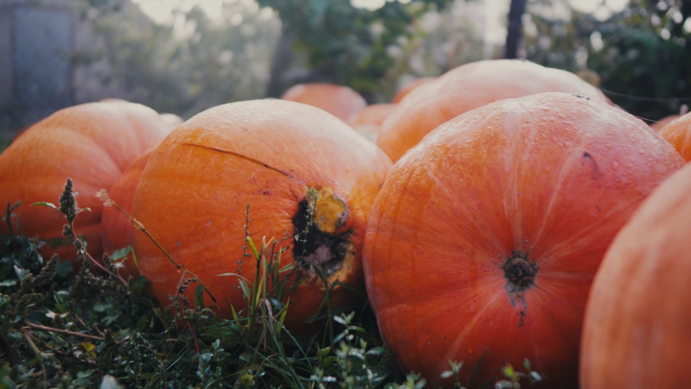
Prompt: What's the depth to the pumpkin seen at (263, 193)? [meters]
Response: 0.860 m

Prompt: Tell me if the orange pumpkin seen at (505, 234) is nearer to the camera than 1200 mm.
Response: yes

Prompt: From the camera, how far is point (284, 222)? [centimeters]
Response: 85.6 cm

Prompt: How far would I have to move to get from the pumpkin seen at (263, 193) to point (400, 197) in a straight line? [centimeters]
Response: 18.7 cm

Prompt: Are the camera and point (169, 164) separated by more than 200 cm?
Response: no

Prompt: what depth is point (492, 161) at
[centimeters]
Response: 73.3 cm

